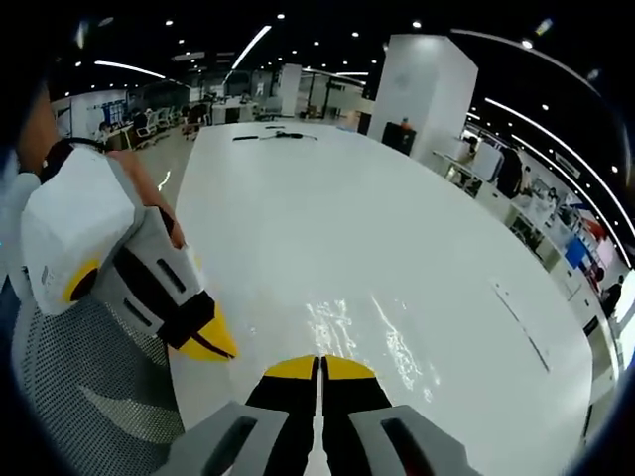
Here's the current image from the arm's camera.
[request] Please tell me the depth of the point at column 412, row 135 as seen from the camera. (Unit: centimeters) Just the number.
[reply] 174.1
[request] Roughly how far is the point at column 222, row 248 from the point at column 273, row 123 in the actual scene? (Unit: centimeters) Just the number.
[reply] 125.6
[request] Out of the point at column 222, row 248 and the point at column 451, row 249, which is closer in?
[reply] point at column 222, row 248
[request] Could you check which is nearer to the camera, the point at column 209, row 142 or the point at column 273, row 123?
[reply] point at column 209, row 142
